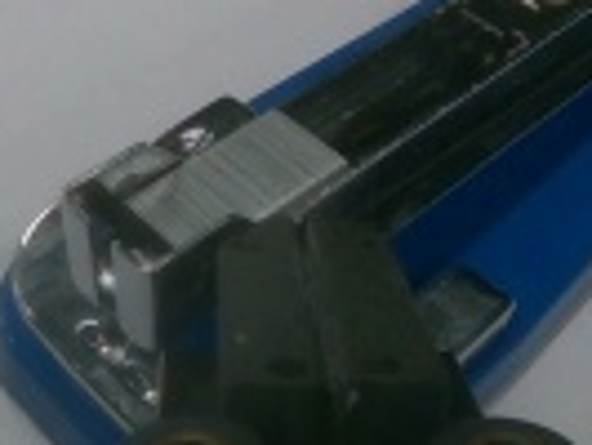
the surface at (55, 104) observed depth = 16 cm
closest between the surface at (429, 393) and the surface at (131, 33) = the surface at (429, 393)
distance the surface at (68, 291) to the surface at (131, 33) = 7 cm
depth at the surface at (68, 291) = 12 cm
